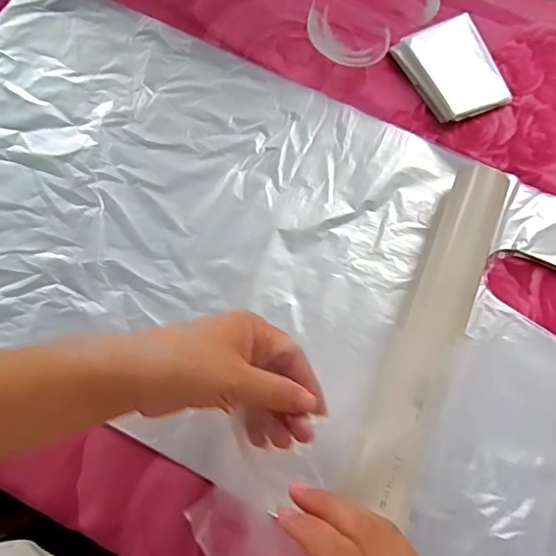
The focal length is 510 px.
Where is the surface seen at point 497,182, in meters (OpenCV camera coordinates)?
(0.164, -0.072, 0.387)

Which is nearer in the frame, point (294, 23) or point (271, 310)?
point (271, 310)

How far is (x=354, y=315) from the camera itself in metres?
0.383

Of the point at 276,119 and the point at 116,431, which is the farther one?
the point at 276,119

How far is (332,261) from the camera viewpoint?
39.4 centimetres

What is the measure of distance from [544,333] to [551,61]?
0.244 metres

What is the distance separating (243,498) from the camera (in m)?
0.335

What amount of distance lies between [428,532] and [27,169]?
400 mm

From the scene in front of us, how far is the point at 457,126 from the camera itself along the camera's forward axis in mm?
427

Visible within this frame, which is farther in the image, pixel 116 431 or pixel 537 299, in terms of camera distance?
pixel 537 299

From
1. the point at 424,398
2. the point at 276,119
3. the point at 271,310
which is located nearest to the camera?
the point at 424,398

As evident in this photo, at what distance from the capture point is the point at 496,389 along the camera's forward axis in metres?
0.359

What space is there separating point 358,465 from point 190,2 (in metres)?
0.404

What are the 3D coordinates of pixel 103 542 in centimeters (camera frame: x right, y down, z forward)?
(-11.6, 17.5, 33.7)

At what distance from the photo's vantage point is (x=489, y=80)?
1.412 feet

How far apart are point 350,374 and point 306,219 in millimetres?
122

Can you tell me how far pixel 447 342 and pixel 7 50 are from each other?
429mm

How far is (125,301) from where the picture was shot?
377mm

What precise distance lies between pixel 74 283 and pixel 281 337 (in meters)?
0.174

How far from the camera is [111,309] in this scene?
376 millimetres

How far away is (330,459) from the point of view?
0.355m

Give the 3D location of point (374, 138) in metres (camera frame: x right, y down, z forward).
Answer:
(0.080, -0.116, 0.421)

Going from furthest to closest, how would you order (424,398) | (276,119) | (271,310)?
(276,119) → (271,310) → (424,398)
